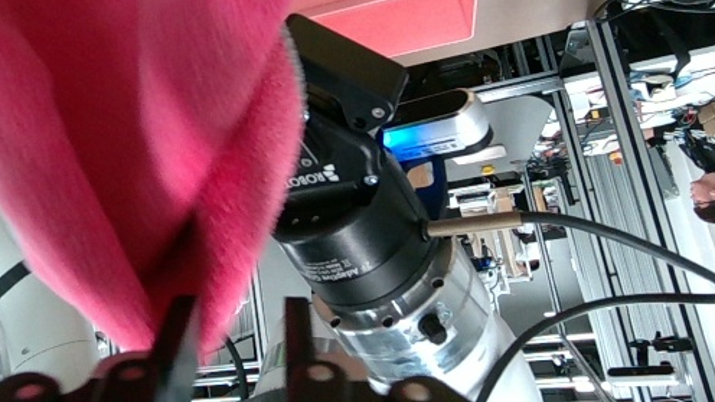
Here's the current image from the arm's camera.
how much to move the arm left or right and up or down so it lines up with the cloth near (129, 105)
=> Left by 30 millimeters, then up by 66 millimeters
